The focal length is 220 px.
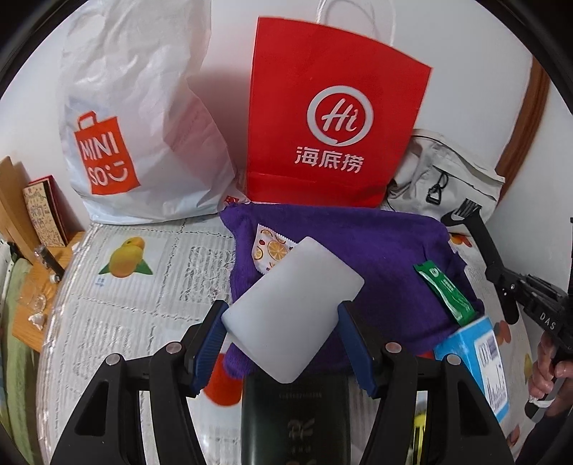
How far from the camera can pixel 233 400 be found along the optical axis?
16.5cm

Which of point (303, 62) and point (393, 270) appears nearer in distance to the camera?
point (303, 62)

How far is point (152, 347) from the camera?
7.11 inches

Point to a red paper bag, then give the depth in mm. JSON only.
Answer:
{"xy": [333, 118], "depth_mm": 235}

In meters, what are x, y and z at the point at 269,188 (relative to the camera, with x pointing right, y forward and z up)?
(-0.020, 0.325, 0.091)

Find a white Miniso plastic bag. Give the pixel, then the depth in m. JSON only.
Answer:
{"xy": [118, 143], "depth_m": 0.153}

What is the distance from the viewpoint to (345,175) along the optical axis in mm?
302

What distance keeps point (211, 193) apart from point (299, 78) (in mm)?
186

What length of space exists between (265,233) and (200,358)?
0.20 m

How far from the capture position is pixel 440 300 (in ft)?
0.83

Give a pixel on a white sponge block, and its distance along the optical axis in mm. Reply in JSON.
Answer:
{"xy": [292, 309], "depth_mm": 112}

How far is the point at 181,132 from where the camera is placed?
18.4 cm

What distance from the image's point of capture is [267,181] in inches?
12.40

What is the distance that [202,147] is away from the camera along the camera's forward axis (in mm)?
226

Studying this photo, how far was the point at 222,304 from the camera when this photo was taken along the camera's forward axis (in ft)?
0.36

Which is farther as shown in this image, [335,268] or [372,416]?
[372,416]

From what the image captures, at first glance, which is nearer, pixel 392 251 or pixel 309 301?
pixel 309 301

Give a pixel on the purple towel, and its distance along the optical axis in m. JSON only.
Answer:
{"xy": [376, 258], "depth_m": 0.298}

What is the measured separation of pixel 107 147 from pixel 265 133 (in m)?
0.19

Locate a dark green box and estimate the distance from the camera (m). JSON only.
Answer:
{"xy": [295, 419], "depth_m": 0.116}

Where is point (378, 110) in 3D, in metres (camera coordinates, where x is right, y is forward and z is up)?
(0.122, 0.222, 0.177)

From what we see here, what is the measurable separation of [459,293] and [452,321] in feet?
0.16
